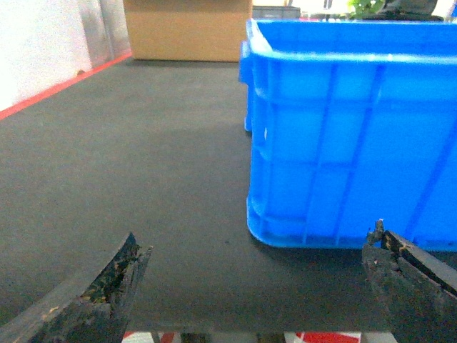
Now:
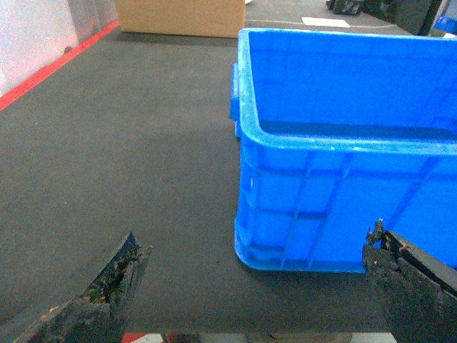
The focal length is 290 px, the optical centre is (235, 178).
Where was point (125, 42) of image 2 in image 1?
[136, 66]
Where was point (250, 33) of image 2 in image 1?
[258, 23]
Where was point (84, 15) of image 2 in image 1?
[98, 43]
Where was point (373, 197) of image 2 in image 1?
[411, 138]
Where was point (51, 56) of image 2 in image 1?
[63, 75]
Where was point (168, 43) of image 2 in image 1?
[177, 66]
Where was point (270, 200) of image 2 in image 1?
[288, 146]
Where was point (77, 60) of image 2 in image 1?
[88, 79]
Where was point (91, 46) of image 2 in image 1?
[103, 69]
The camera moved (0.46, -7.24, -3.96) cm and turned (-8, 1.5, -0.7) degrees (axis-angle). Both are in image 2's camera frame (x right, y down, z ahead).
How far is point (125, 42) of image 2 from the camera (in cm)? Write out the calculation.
Same point in image 1: (136, 66)
Lens distortion: small
With the camera's turn undone = (136, 66) rotated by (8, -1.5, 0.7) degrees = (122, 14)
Shift in y = 14 - 42 = -28 px
Pixels from centre = 14 - 178 = -164 px
Depth = (focal length * move down - pixels from centre * move ahead) / shift = (290 * (-7.24) - (-164) * (-3.96)) / (-28) = (-2099.6 - 649.44) / (-28) = -2749.04 / (-28) = 98.2 cm
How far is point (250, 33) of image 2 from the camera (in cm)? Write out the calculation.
Same point in image 1: (258, 23)
Lens distortion: small
With the camera's turn undone = (258, 23) rotated by (8, -1.5, 0.7) degrees = (254, -33)
Shift in y = -33 - 33 = -66 px
Pixels from centre = -33 - 178 = -211 px
Depth = (focal length * move down - pixels from centre * move ahead) / shift = (290 * (-7.24) - (-211) * (-3.96)) / (-66) = (-2099.6 - 835.56) / (-66) = -2935.16 / (-66) = 44.5 cm
